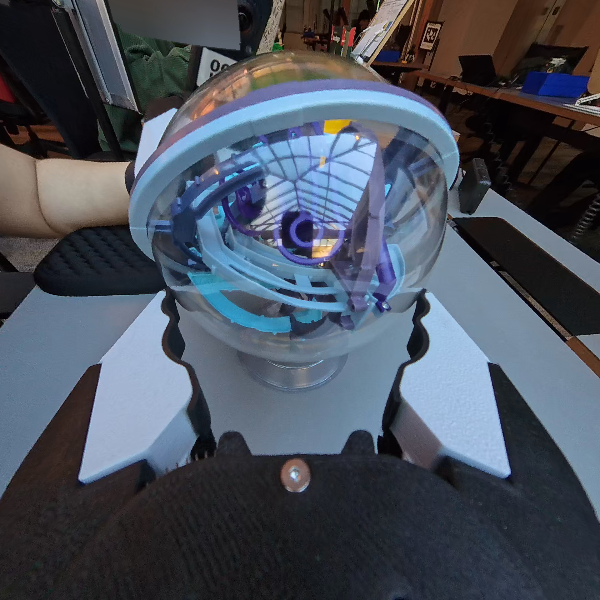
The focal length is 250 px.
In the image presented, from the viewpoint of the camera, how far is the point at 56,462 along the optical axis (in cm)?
5.6

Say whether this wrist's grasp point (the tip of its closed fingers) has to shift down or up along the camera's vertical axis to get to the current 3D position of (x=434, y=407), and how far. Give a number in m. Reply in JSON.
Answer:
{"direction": "down", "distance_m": 0.042}

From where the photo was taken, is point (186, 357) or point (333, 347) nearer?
point (333, 347)

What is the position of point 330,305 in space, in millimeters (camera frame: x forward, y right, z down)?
(104, 13, 2)

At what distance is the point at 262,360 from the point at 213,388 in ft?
0.158

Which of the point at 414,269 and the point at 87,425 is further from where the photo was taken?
the point at 414,269

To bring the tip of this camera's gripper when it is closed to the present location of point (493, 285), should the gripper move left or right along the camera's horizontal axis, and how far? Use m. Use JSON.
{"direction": "right", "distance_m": 0.256}

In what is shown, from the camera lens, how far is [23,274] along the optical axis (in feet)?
1.333

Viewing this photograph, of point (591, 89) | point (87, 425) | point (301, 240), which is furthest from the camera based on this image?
point (591, 89)

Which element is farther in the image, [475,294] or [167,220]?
[475,294]

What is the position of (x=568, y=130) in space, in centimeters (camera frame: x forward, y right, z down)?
(138.9, 148.2, -93.7)

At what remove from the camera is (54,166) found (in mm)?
315

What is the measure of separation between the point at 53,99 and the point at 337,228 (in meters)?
1.348

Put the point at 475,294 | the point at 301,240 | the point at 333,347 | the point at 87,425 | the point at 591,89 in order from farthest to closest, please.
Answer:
the point at 591,89
the point at 475,294
the point at 333,347
the point at 301,240
the point at 87,425

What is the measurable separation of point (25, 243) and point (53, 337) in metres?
1.751

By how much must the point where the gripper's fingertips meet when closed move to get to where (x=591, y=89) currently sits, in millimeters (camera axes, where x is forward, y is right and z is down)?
(1217, 1588, -1132)

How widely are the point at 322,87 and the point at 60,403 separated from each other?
281 millimetres

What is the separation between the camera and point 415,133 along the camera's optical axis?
85mm

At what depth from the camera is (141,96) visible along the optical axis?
0.693 metres

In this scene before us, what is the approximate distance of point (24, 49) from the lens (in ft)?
2.656

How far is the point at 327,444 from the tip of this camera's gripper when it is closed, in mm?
134

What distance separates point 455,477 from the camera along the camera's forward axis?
2.09 inches

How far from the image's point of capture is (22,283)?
0.393m

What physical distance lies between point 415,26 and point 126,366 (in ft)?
21.042

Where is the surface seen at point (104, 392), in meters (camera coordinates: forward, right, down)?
(0.071, -0.055, 0.026)

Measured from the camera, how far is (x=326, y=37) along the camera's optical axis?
4.720 metres

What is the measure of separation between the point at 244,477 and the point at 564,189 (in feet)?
8.174
